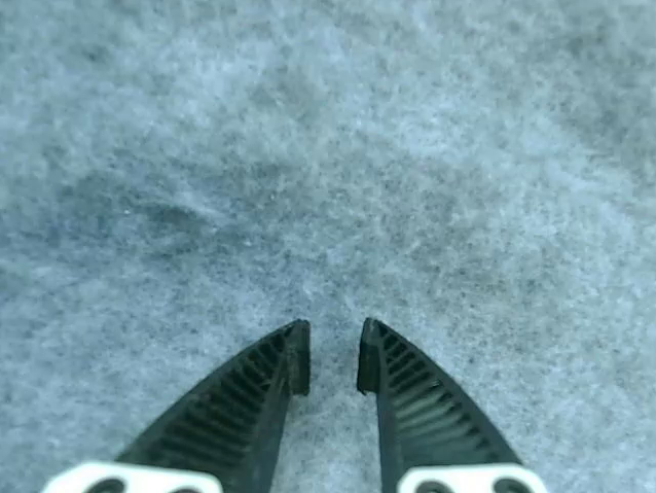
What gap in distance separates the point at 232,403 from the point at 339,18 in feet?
0.33

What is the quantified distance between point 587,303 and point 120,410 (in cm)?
13.1

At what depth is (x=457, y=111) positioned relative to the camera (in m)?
0.13

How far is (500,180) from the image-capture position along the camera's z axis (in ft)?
0.43

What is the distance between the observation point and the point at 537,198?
5.18 inches

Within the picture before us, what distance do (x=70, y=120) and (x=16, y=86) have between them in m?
0.01

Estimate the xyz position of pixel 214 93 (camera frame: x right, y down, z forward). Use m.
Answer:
(-0.029, -0.039, 0.118)

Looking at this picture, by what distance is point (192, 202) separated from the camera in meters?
0.12

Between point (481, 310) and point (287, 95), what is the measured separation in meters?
0.08

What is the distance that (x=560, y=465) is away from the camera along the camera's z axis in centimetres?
13.6

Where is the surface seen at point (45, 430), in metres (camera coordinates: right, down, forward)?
(-0.068, 0.045, 0.114)

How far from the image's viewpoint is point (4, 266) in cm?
11.2

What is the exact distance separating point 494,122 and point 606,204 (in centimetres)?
4.2

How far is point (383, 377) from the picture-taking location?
10.1 cm

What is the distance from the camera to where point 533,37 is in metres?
0.13

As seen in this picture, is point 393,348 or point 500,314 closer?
point 393,348

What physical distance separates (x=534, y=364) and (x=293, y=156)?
3.56 inches

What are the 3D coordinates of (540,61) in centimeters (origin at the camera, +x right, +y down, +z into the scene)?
(6.2, -5.4, 13.5)

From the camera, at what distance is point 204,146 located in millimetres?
117
